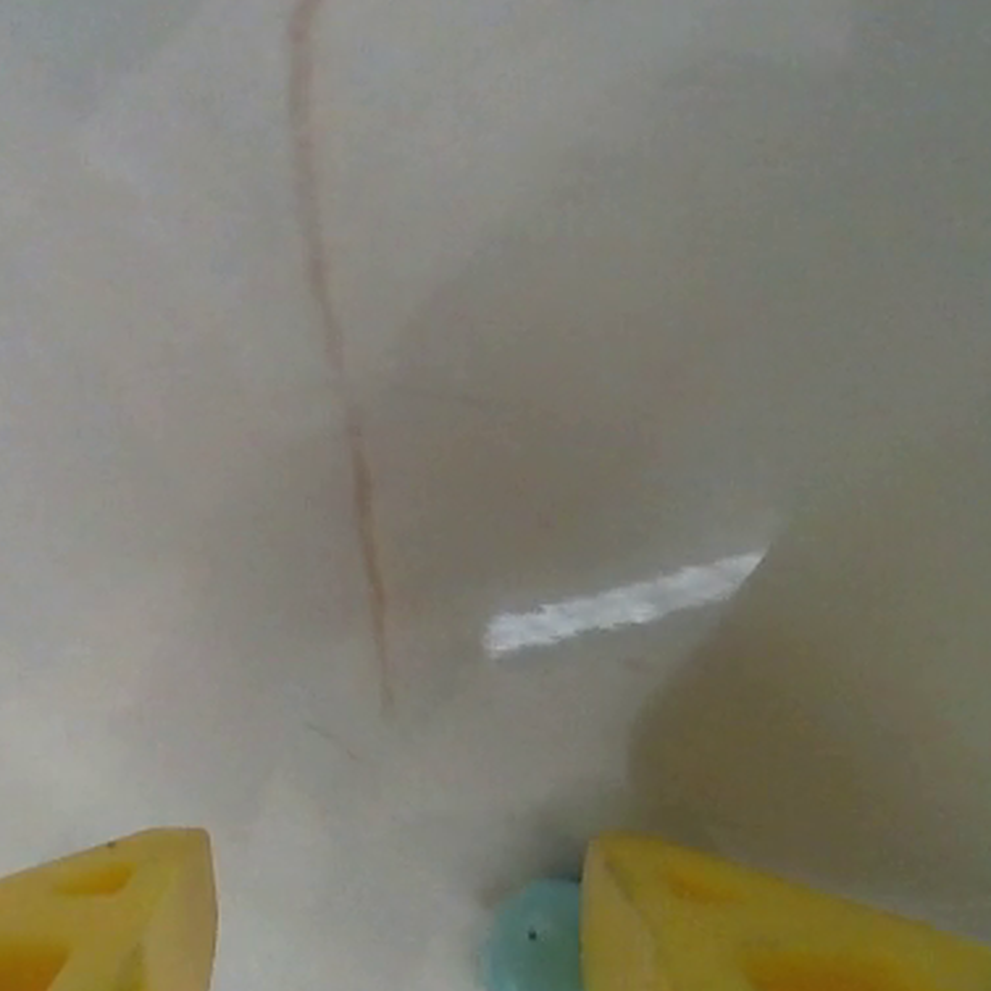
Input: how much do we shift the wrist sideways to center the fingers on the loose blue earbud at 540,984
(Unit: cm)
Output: right by 1.3
